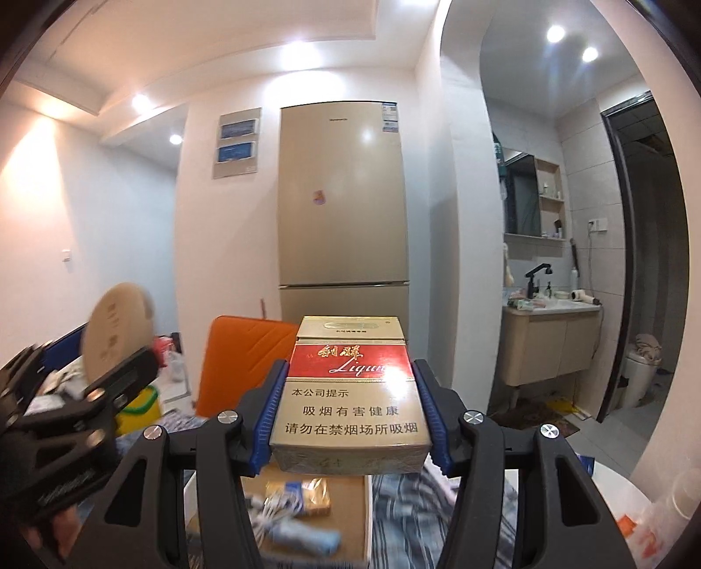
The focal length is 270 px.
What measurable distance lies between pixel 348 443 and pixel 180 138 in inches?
120.86

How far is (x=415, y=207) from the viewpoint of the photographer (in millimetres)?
1538

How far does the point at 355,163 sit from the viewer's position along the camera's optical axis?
1010mm

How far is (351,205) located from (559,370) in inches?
58.19

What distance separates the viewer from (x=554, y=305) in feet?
3.969

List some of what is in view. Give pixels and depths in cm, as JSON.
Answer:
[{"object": "washbasin cabinet", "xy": [552, 340], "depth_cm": 115.0}]

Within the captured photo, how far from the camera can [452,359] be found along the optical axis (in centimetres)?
120.4

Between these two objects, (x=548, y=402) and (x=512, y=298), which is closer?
(x=512, y=298)

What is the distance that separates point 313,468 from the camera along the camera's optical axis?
8.1cm

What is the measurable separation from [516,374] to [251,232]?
5.692 feet

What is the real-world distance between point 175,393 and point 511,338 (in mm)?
2495

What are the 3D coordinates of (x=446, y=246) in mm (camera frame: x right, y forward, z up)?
(487, 1293, 249)

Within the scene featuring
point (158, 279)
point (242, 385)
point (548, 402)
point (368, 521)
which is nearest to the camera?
point (368, 521)

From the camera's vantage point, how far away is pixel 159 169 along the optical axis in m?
2.505

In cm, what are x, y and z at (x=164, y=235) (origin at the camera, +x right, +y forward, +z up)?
(-235.6, 277.1, 75.8)

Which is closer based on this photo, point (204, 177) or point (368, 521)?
point (368, 521)

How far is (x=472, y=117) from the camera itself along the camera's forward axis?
1035 millimetres

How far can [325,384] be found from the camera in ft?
0.331
